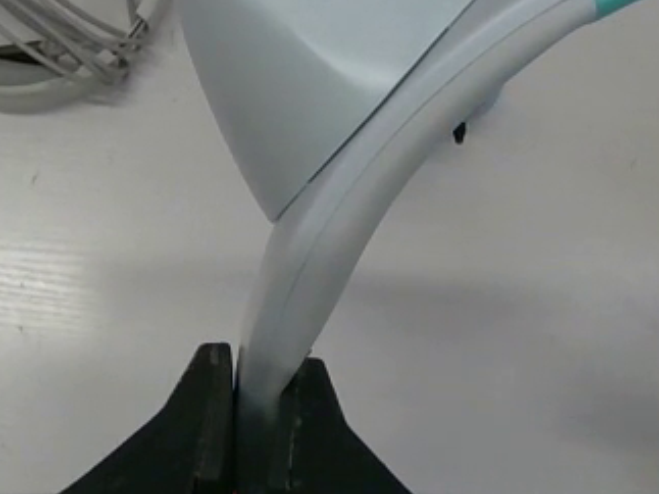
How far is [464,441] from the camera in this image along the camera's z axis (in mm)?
586

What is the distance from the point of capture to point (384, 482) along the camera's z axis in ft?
0.276

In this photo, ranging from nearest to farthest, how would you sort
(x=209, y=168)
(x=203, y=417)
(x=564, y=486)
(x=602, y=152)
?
(x=203, y=417) → (x=209, y=168) → (x=564, y=486) → (x=602, y=152)

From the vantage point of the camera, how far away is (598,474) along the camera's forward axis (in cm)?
61.9

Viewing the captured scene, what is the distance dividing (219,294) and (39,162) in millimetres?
145

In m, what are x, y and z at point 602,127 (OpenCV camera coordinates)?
(0.218, -0.095, 0.652)

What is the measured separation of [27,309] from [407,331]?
0.856 feet

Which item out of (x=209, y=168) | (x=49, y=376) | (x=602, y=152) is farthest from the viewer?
(x=602, y=152)

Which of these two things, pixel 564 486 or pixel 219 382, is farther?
pixel 564 486

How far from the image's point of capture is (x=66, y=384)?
503 millimetres

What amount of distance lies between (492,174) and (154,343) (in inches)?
11.12

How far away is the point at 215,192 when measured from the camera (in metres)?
0.546

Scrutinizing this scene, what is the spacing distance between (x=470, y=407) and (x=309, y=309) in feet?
1.627

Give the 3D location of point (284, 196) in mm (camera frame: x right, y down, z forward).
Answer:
(-7, -7, 121)

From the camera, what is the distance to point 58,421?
0.499 metres

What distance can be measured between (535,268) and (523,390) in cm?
9.3

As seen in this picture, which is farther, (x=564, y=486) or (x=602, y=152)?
(x=602, y=152)

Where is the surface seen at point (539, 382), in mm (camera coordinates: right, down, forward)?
(159, 103, 610)

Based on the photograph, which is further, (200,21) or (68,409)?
(68,409)

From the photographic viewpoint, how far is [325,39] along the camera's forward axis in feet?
0.366

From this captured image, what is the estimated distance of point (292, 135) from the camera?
116 millimetres

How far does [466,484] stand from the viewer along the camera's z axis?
1.912 feet

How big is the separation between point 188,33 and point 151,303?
1.364 feet
